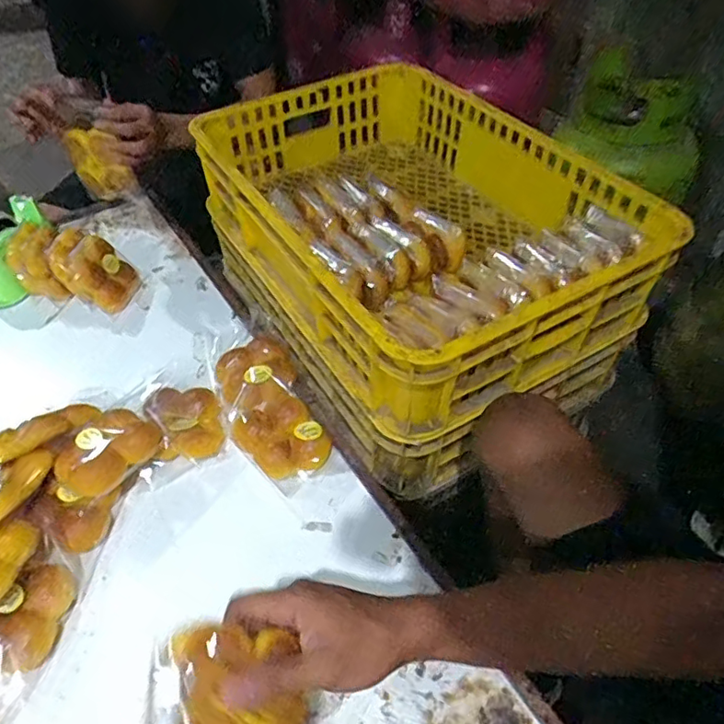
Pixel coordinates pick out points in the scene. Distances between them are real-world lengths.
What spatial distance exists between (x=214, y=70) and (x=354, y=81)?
0.37 meters

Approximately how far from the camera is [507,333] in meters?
0.57

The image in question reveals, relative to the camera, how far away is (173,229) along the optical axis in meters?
1.10

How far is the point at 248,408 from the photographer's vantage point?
2.517 feet

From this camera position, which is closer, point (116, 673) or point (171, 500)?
point (116, 673)

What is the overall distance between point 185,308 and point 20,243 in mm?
289

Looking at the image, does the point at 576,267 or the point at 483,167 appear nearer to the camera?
the point at 576,267

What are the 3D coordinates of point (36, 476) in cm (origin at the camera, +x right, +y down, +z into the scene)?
(-39.1, 13.8, 66.6)

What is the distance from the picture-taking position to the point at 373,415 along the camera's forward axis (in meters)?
0.64

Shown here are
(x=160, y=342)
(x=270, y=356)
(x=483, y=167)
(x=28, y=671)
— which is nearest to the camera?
(x=28, y=671)

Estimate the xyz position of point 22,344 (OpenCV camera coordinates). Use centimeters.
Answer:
(-54.6, -2.8, 89.6)

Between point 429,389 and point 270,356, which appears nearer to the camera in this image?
point 429,389

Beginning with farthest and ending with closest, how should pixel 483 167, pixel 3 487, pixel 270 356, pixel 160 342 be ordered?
1. pixel 483 167
2. pixel 160 342
3. pixel 270 356
4. pixel 3 487

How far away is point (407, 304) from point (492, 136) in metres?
0.41

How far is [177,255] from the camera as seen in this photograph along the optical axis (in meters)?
1.04

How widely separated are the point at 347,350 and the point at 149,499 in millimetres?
320

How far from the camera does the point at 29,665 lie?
0.58 meters

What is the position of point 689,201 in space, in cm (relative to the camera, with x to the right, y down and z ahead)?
(61.7, -30.1, 108.9)

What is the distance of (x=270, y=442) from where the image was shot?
72.2 cm

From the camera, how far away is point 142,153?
90.8 centimetres

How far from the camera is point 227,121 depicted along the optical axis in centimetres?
87.4

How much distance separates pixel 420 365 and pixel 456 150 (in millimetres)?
602

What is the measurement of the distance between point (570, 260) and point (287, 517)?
45.9 centimetres
